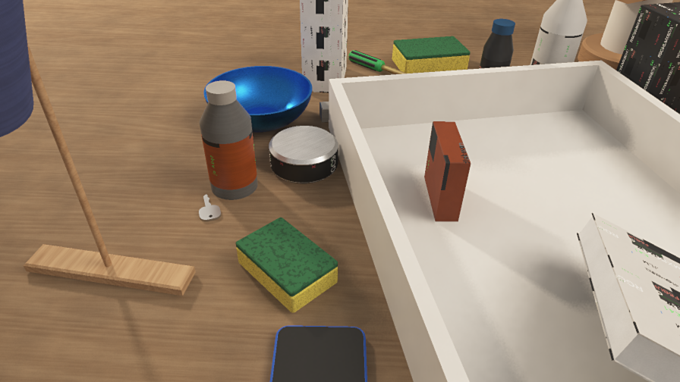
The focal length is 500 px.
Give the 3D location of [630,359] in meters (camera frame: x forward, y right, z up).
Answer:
(0.303, 0.176, -0.102)

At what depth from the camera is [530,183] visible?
0.607 metres

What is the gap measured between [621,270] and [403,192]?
0.261m

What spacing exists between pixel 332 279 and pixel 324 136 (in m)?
0.217

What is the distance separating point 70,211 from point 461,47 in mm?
645

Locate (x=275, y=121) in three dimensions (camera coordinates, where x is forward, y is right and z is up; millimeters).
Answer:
(649, -83, 90)

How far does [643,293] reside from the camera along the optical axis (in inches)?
13.74

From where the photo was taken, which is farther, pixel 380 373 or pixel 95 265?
pixel 95 265

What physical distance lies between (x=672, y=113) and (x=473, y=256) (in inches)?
12.75

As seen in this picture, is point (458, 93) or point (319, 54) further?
point (319, 54)

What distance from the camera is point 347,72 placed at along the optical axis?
849 millimetres

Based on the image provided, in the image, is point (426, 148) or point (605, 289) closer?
point (605, 289)

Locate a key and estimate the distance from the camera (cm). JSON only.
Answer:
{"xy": [209, 211], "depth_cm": 55.5}

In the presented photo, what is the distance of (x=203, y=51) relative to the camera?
909 mm

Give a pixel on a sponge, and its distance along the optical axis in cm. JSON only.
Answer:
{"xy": [430, 54], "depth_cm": 82.3}

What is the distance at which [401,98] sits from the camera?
2.238 ft

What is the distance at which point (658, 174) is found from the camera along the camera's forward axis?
0.624m

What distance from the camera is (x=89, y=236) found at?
0.525 meters

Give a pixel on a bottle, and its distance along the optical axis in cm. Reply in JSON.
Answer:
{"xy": [228, 143], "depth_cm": 52.9}

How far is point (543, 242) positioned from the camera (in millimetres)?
526

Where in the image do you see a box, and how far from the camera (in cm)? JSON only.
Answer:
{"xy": [446, 170], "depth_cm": 50.5}
